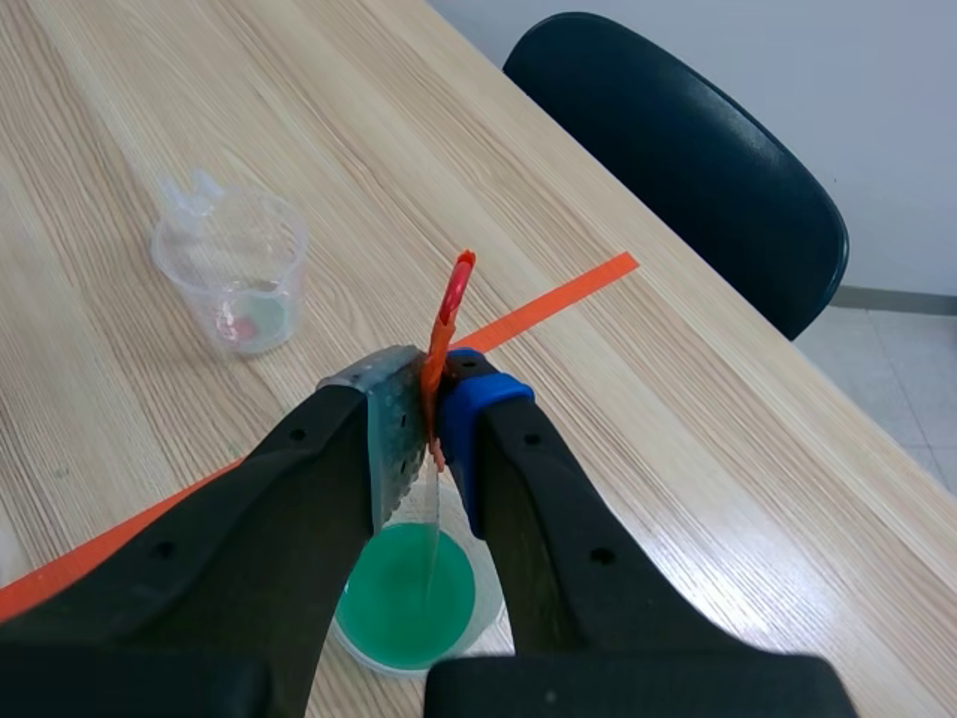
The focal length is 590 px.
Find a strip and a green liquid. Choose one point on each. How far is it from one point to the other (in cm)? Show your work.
Strip: at (32, 590), depth ≈ 32.7 cm
Green liquid: at (404, 620), depth ≈ 34.4 cm
Gap in the image plane ≈ 21.0 cm
Depth gap = 34.4 − 32.7 = 1.7 cm
Straight-line distance = √(gap in the image plane² + depth gap²) = √(21.0² + 1.7²) = 21.1 cm
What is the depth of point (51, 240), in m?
0.446
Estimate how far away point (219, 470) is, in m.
0.379
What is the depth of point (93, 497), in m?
0.358
